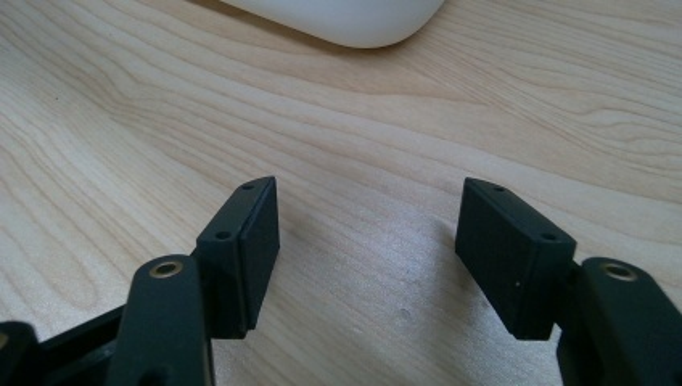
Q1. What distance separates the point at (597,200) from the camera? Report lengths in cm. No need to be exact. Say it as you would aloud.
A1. Twelve centimetres

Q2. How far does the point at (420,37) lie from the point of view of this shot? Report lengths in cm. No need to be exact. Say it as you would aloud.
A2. Sixteen centimetres

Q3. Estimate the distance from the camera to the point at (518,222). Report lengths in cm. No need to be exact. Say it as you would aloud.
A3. Seven centimetres

